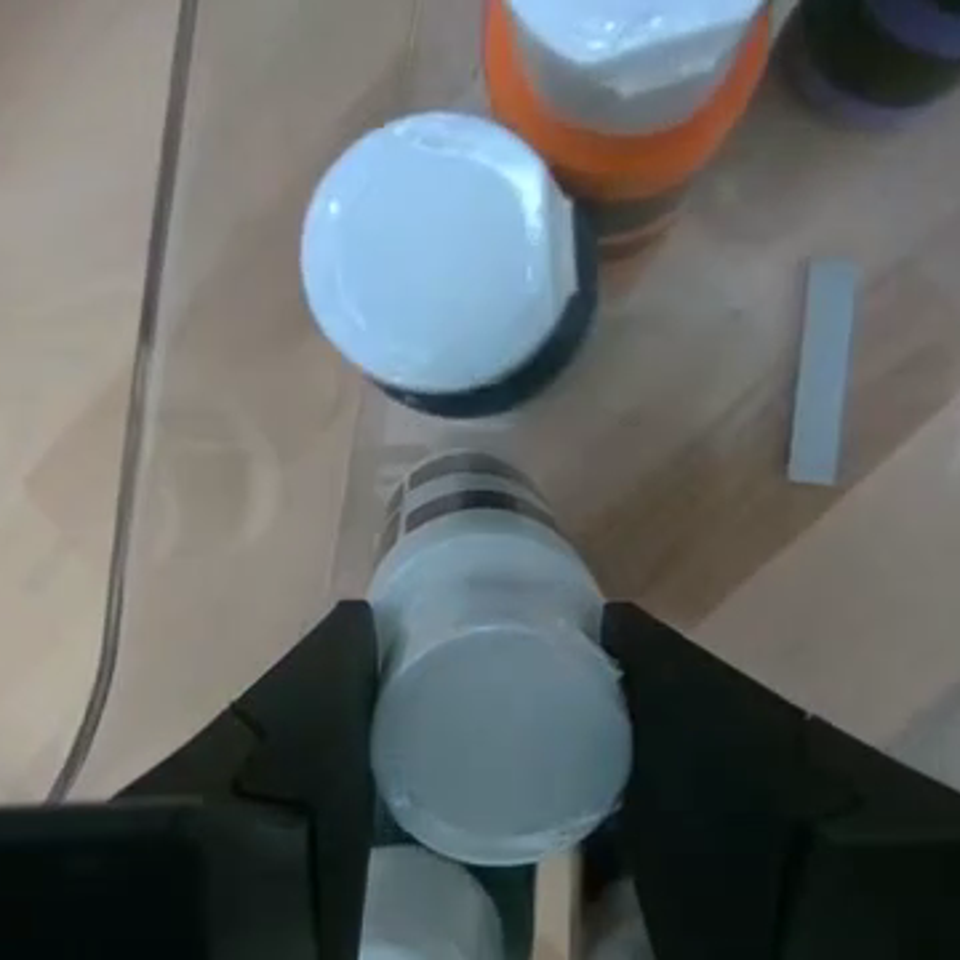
(1) How about the white cap at 436,228, does it exceed 6 cm across? True or false?
Solution: false
(2) what is distance of the small white-capped paint bottle at 500,716 to the camera
Solution: approx. 8.3 cm
(3) I'd like to know the distance between the small white-capped paint bottle at 500,716 and the white cap at 436,228.
Solution: approx. 4.7 cm
